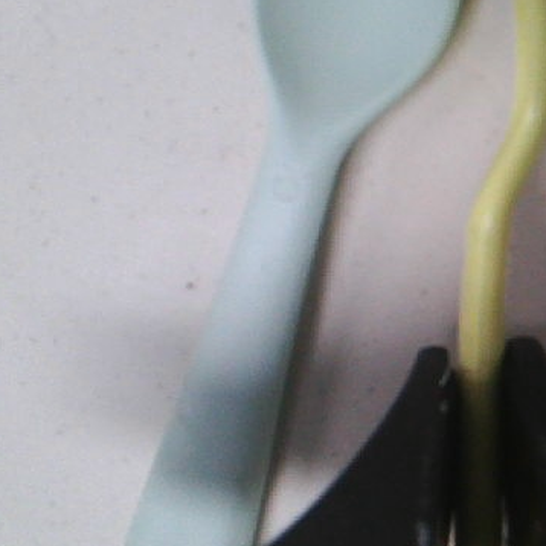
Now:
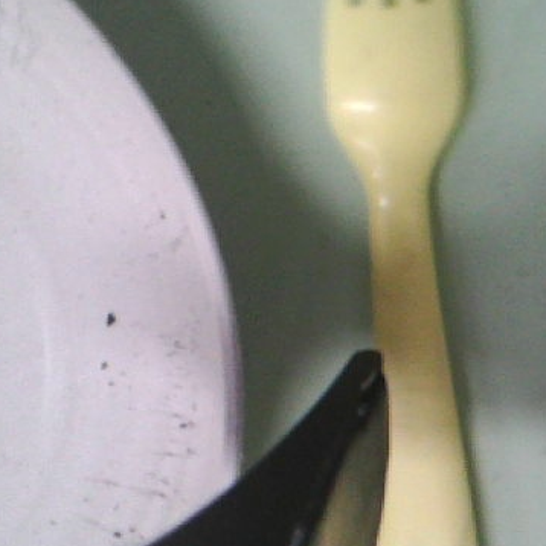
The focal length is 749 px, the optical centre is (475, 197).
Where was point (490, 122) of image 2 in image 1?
out of view
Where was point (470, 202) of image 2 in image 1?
out of view
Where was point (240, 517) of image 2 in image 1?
on the gripper
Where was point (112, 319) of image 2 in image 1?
out of view
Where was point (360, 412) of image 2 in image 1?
on the gripper
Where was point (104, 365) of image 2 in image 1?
out of view
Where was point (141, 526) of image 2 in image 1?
out of view
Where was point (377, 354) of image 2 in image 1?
on the gripper
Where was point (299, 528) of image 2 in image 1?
on the gripper
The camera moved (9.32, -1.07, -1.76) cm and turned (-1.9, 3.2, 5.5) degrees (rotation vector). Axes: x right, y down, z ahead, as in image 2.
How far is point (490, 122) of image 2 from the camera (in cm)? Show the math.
Same point in image 1: out of view, so can't triangulate
Estimated depth: about 15.2 cm
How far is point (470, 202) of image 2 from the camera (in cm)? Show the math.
Same point in image 1: out of view, so can't triangulate
Estimated depth: about 15.3 cm
